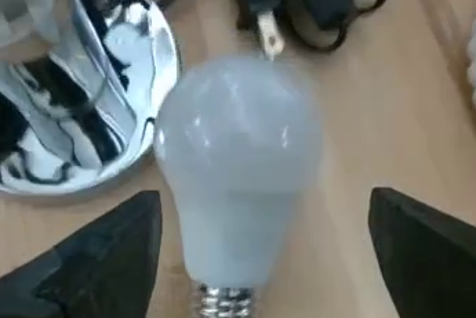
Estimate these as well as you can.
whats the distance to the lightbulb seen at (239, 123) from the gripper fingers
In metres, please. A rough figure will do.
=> 0.03
